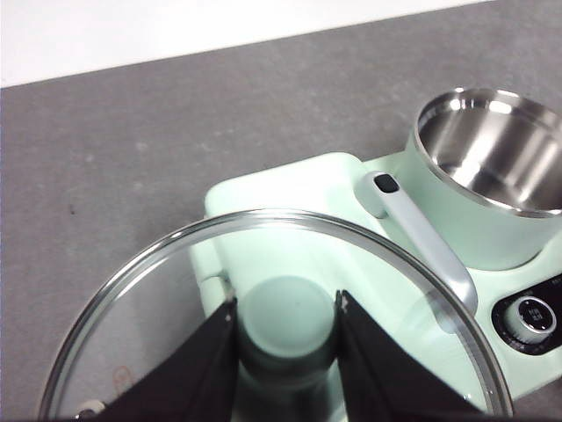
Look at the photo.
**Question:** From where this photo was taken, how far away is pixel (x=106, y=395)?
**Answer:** The depth is 14.5 centimeters.

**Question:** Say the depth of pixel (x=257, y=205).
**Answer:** Close to 36.5 centimeters.

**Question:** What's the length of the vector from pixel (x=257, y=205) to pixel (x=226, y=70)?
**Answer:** That's roughly 37.1 centimeters.

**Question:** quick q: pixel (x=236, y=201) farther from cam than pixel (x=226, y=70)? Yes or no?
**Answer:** no

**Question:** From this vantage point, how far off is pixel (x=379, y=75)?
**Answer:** 66.1 centimeters.

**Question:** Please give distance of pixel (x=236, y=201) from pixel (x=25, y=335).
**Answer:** roughly 23.0 centimeters

